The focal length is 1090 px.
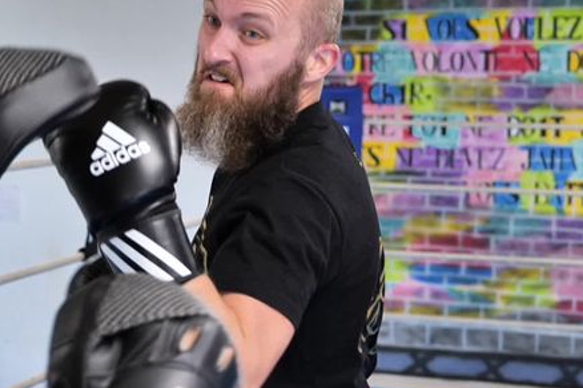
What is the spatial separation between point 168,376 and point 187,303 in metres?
0.07

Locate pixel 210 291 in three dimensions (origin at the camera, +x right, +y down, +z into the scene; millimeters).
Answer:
(-76, 93, 1029)

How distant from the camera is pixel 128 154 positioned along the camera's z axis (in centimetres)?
105

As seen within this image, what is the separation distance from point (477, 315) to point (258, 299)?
2.61 metres

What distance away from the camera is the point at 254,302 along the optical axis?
1.04 meters

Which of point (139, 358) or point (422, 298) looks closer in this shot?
point (139, 358)

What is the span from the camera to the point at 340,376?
1.26 meters

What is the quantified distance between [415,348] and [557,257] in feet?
1.79

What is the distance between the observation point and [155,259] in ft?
3.56

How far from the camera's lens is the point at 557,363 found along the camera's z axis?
11.4 ft

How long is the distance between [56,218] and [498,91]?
1590mm

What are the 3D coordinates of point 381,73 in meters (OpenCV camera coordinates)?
(0.29, -0.39, 3.56)

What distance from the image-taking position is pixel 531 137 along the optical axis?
345cm

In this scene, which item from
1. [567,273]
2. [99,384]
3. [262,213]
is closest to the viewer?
[99,384]

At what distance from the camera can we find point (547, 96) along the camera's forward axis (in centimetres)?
343

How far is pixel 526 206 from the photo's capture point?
3.47 m

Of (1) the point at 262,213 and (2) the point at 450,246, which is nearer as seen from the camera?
(1) the point at 262,213

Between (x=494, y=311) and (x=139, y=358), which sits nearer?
(x=139, y=358)

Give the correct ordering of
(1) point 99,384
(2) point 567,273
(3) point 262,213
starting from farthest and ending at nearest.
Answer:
(2) point 567,273
(3) point 262,213
(1) point 99,384

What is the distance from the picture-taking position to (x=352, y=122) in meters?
3.60

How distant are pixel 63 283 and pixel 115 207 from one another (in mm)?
2913

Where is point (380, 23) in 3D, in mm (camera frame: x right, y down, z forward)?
(288, -557, 3565)

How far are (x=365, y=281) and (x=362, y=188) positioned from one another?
106 millimetres
